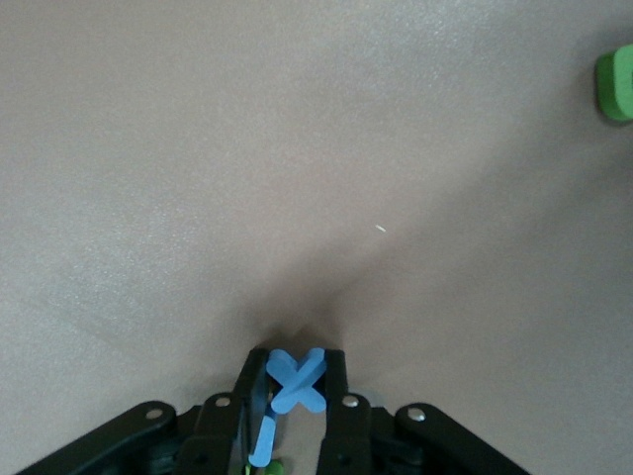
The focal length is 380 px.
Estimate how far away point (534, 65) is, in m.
0.136
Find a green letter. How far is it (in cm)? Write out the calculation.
Position in the image: (615, 85)
Edge pixels: (613, 50), (613, 121)
Size in pixels = 121 − 50 = 71 px
Real size ≈ 2.3 cm
Depth = focal length × real size ÷ size in pixels = 380 × 2.3 ÷ 71 = 12.3 cm
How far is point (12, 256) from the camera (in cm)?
14.9
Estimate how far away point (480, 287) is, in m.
0.151
